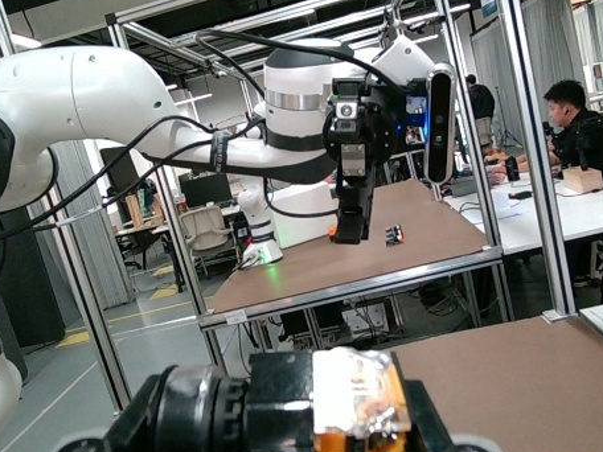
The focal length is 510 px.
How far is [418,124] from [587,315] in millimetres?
972

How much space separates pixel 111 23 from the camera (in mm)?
1969

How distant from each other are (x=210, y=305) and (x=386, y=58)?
69.91 inches

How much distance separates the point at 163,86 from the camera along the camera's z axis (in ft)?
1.962

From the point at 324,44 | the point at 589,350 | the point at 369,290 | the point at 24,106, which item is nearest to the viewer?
the point at 324,44

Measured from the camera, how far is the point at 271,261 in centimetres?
259.4

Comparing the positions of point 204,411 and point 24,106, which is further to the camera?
point 24,106

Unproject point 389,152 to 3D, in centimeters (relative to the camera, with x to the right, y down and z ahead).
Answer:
(8.7, -7.3, 50.1)

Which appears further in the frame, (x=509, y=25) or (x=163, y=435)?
(x=509, y=25)

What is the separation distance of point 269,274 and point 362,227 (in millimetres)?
1882

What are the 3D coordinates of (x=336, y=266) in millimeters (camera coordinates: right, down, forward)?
(154, 174, 2225)

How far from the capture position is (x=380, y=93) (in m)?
0.489

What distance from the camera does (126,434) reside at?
12.4 centimetres

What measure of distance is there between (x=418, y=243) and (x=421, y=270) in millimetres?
339

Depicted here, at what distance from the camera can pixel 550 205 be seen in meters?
1.174

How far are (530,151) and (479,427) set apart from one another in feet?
2.069

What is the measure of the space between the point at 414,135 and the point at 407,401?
15.81 inches

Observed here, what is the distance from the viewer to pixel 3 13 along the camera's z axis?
1.228 meters

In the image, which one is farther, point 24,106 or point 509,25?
point 509,25

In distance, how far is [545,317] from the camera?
1.243 m

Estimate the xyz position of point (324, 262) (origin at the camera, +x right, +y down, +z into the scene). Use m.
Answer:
(0.108, 0.165, 2.348)

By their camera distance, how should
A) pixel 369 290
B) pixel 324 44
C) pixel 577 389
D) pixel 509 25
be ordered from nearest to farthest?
pixel 324 44 < pixel 577 389 < pixel 509 25 < pixel 369 290

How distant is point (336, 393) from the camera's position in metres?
0.130
